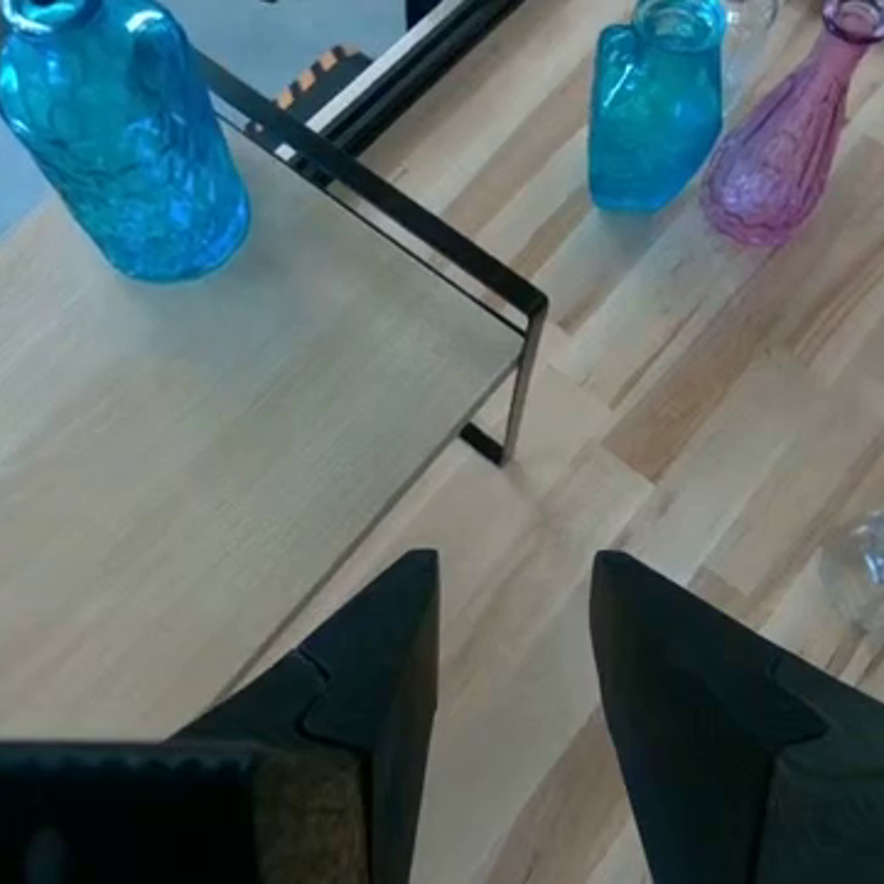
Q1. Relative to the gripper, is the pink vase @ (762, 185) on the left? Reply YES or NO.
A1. NO

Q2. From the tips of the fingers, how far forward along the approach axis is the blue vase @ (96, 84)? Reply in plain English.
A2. 0.159 m forward.

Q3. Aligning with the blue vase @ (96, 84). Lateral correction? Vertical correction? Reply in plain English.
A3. Correction is 0.116 m left and 0.077 m up.

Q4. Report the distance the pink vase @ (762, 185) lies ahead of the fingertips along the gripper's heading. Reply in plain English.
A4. 0.388 m or so.

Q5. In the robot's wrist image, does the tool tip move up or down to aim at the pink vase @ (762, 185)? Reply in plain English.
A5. The gripper should go up.

